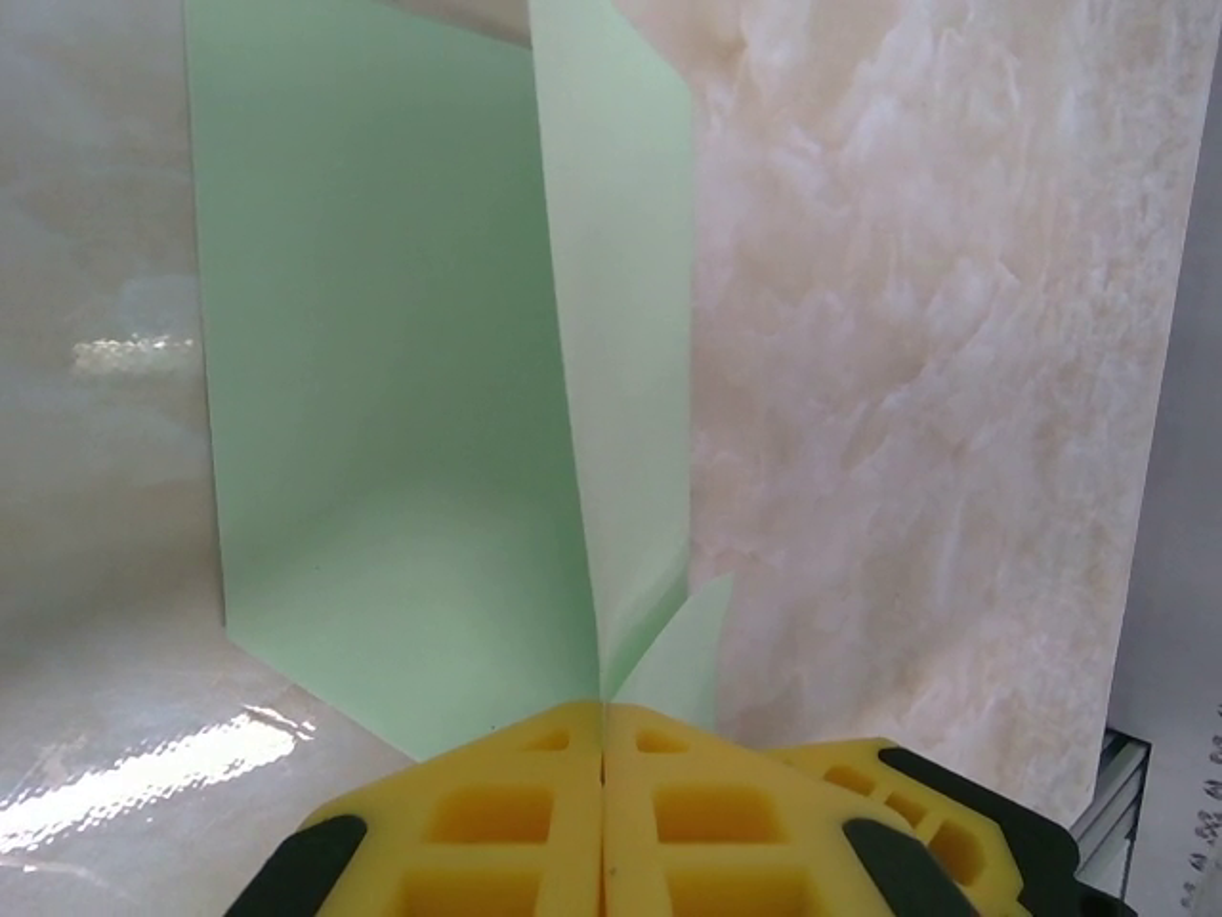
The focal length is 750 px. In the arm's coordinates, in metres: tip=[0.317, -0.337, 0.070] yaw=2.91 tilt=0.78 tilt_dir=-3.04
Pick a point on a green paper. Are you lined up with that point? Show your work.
Green paper: pixel (382, 421)
Where the gripper would land if lowered straight down: (397, 611)
Gap right in the image ~ -0.001 m
Gap up in the image ~ 0.034 m
Image right, in the arm's axes = (cos(yaw), sin(yaw)) = (cos(2.91), sin(2.91)) = (-0.973, 0.230)
Image up, in the arm's axes = (-sin(yaw), cos(yaw)) = (-0.230, -0.973)
Move = gap right * image right + gap up * image up = -0.001 * (-0.973, 0.230) + 0.034 * (-0.230, -0.973) = (-0.007, -0.033) m
Target = tip + move = (0.317, -0.337) + (-0.007, -0.033) = (0.310, -0.370) m
Distance to move = sqrt((-0.007)**2 + (-0.033)**2) = 0.034 m
Lined up (within 0.02 m)? 0.034 >= 0.02, so no
